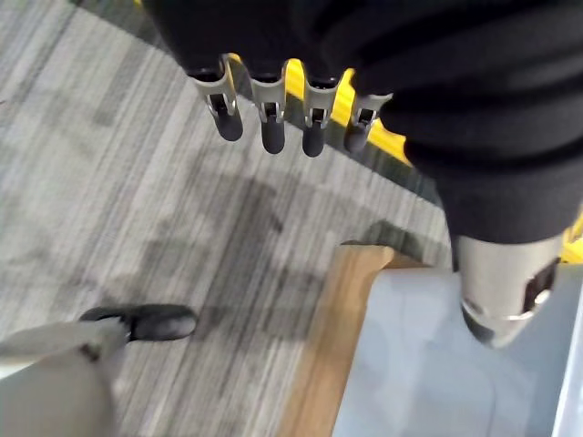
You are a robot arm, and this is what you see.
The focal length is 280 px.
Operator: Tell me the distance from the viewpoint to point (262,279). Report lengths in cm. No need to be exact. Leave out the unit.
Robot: 58
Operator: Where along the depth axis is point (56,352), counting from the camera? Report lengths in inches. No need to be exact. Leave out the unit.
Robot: 8
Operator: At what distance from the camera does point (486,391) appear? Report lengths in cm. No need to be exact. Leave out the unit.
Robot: 27
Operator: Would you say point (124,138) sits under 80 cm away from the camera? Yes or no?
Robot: yes
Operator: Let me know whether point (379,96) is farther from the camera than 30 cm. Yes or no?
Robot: no
